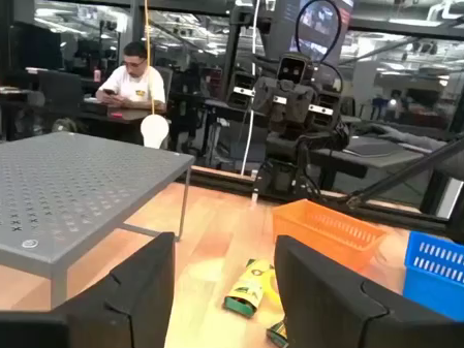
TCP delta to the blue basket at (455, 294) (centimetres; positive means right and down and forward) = [30.4, 19.8, 23.2]
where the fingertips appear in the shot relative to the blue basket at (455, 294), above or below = above
